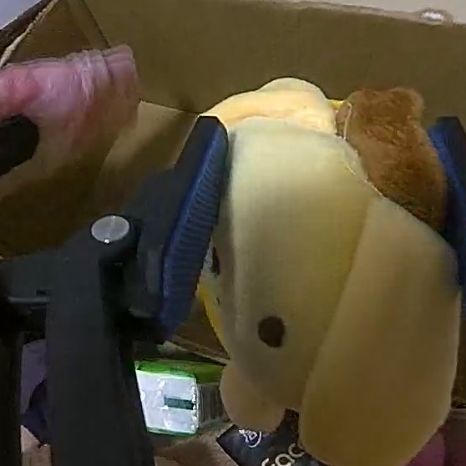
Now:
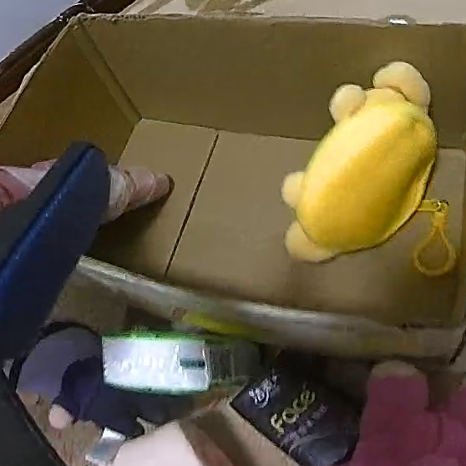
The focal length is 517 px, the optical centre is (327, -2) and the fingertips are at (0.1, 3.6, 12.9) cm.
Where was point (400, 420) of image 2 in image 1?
out of view
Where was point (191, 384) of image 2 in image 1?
[176, 426]
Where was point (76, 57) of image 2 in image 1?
[69, 27]
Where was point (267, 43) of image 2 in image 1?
[293, 29]
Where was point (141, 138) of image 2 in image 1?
[140, 122]
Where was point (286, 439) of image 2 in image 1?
out of view
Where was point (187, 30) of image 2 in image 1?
[200, 7]
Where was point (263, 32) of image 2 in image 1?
[289, 16]
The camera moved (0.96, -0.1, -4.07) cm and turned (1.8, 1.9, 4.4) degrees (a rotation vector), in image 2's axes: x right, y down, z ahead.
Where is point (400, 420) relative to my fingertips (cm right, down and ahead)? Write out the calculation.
In image 1: out of view, so can't triangulate
Depth ≈ 15.5 cm
Right of the camera ≈ 2.9 cm
Down from the camera ≈ 17.0 cm
Offset = (right, down, depth) - fingertips = (2.9, 17.0, 15.5) - (0.1, 3.6, 12.9) = (2.8, 13.4, 2.6) cm
Between the fingers? no
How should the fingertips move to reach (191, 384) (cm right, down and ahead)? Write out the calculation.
In image 1: (176, 426)
Lens distortion: too large to triangulate
Depth ≈ 16.2 cm
Right of the camera ≈ -5.5 cm
Down from the camera ≈ 15.8 cm
Offset = (right, down, depth) - fingertips = (-5.5, 15.8, 16.2) - (0.1, 3.6, 12.9) = (-5.6, 12.2, 3.3) cm
Between the fingers? no
